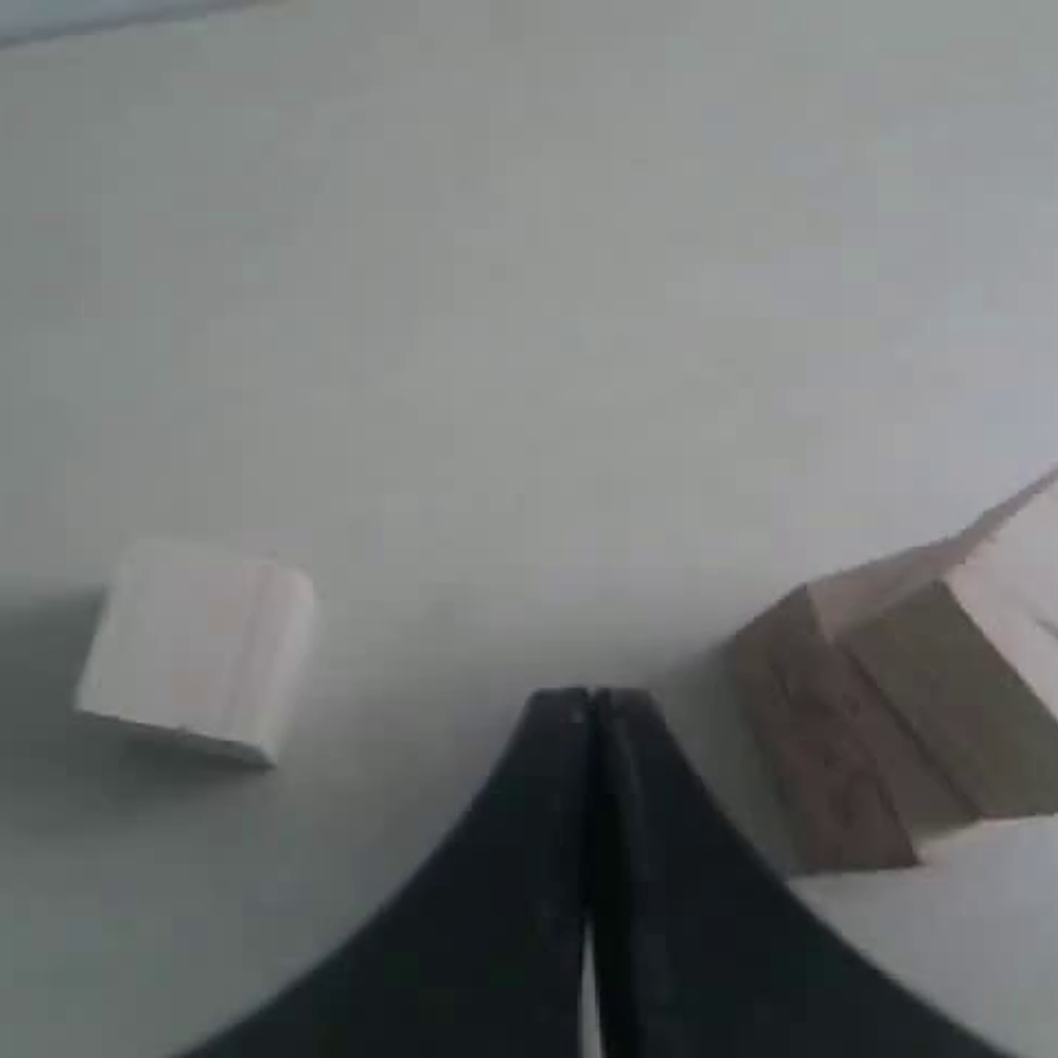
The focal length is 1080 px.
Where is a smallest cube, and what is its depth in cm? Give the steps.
Position in the image: (201, 649)
Edge pixels: (104, 614), (300, 675)
Size in pixels = √((300 - 104)² + (675 - 614)²) = 205 px
True size ≈ 5.8 cm
Distance = focal length × true size / size in pixels = 1080 × 5.8 / 205 = 30.6 cm
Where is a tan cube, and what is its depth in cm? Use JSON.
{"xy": [1019, 666], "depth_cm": 24.5}
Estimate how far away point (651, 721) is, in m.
0.11
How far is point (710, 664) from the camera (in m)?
0.37
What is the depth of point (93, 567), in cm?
34.5
